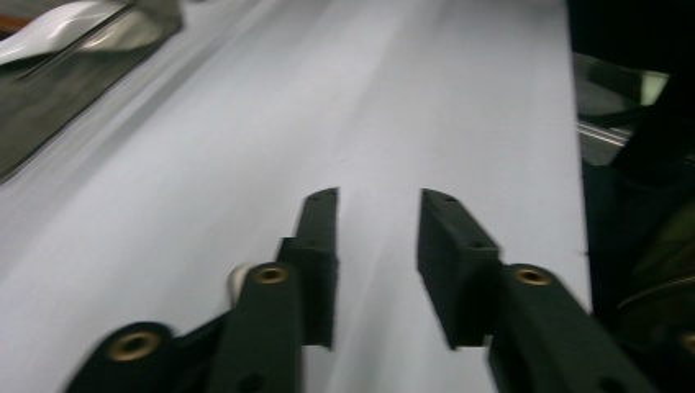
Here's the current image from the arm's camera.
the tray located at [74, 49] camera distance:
16.3 cm
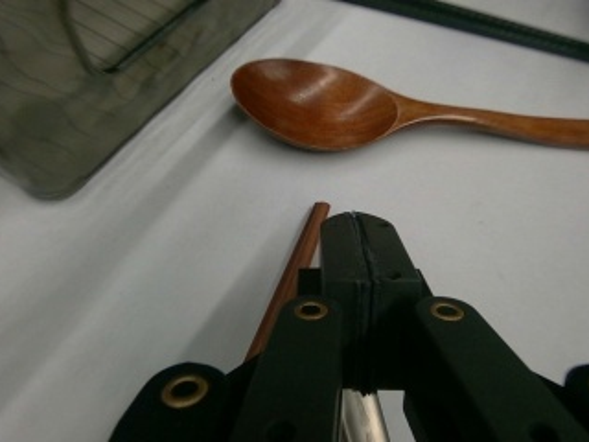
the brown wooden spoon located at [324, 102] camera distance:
15.0 cm
